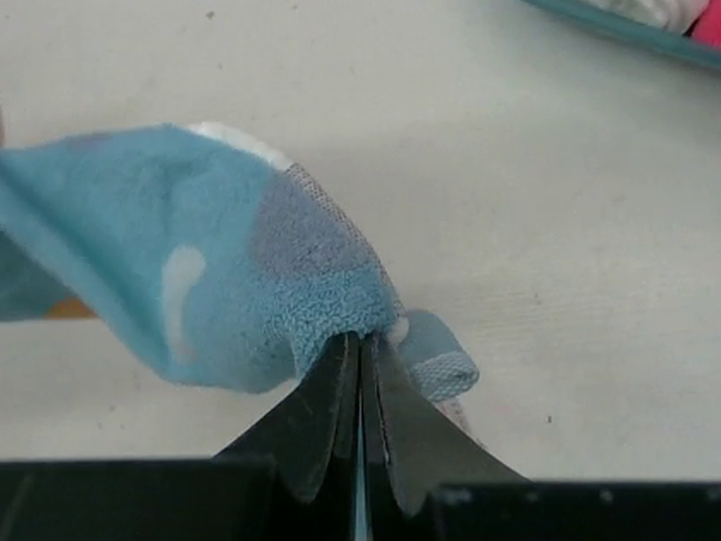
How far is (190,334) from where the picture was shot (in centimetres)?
20.0

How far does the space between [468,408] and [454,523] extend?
40.4cm

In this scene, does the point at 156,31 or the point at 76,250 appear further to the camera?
the point at 156,31

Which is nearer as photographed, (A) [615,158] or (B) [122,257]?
(B) [122,257]

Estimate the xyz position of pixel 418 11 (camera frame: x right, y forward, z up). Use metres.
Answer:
(0.042, 0.488, 0.189)

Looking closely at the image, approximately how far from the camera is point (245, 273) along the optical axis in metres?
0.182

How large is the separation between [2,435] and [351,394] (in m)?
0.495

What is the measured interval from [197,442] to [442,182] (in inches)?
9.68

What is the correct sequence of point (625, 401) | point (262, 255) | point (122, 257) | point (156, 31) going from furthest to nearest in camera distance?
point (156, 31) > point (625, 401) > point (122, 257) > point (262, 255)

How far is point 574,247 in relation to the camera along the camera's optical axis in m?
0.427

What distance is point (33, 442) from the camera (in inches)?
19.67

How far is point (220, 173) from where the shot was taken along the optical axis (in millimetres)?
207

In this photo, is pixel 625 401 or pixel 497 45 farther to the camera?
pixel 497 45

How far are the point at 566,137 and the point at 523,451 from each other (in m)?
0.204

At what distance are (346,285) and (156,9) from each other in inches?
18.67

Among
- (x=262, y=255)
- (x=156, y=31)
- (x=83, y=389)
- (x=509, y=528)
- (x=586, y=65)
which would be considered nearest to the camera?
(x=509, y=528)

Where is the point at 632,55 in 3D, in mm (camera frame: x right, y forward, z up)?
(180, 441, 142)

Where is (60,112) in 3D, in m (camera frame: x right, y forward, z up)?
(-0.247, 0.553, 0.130)

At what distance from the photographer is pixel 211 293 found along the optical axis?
0.192m

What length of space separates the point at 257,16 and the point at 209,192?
0.363m

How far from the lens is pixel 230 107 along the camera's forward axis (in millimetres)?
513

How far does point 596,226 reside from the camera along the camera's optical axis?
0.426 meters

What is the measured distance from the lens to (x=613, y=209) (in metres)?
0.425
